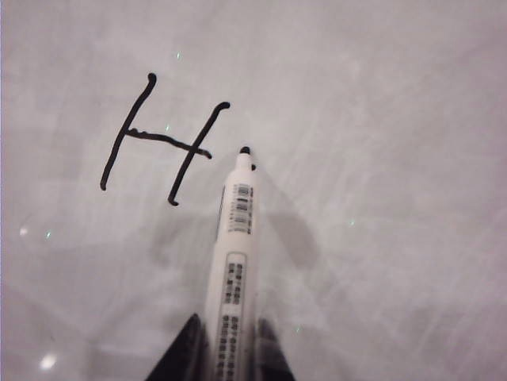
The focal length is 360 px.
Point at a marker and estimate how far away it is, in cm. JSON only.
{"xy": [230, 319], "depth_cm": 9.2}
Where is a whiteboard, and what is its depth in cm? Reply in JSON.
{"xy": [368, 110], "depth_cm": 15.1}
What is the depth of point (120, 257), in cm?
19.3
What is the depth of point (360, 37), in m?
0.144
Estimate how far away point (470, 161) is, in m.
0.151
